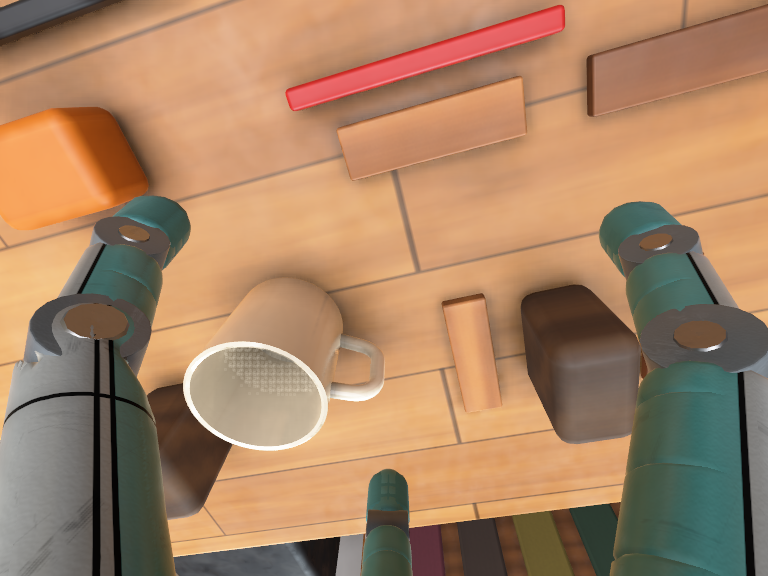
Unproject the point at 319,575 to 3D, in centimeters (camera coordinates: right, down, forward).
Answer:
(-14.8, 65.9, 85.7)

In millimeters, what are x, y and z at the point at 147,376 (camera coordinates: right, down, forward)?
(-226, 85, 357)

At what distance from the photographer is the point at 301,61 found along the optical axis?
0.235 m

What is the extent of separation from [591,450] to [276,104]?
42.7 centimetres

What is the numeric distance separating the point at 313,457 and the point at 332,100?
34.6cm

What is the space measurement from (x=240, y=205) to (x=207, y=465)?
0.235 meters

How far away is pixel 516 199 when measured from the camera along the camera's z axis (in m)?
0.270

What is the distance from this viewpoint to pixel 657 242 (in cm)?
9.0

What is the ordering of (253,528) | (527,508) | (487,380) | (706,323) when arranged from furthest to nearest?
(253,528), (527,508), (487,380), (706,323)

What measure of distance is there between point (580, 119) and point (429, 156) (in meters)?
0.101

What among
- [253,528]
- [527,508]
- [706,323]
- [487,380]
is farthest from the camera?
[253,528]

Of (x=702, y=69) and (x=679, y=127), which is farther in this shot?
(x=679, y=127)

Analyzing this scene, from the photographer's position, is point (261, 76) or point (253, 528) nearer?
point (261, 76)

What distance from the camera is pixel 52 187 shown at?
0.226m

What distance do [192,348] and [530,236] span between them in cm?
30.6

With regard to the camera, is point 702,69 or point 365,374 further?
point 365,374

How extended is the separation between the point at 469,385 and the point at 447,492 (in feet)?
0.544

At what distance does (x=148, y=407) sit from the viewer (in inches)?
2.50

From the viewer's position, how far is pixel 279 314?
9.81 inches

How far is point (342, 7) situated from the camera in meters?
0.222

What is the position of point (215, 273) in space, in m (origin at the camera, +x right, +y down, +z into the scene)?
(-0.137, -0.012, 0.305)

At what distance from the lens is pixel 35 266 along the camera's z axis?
12.09 inches

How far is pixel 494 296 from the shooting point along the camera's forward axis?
30.6cm
